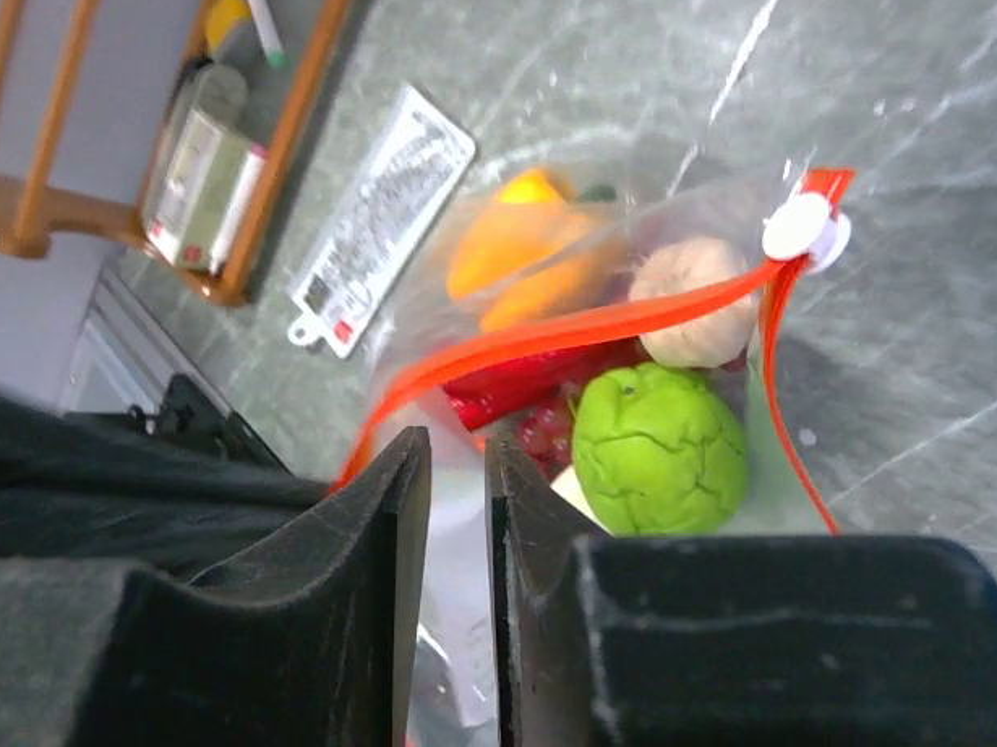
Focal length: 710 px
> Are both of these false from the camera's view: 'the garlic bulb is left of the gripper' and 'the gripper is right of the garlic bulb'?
yes
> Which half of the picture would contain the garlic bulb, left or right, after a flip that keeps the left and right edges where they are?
right
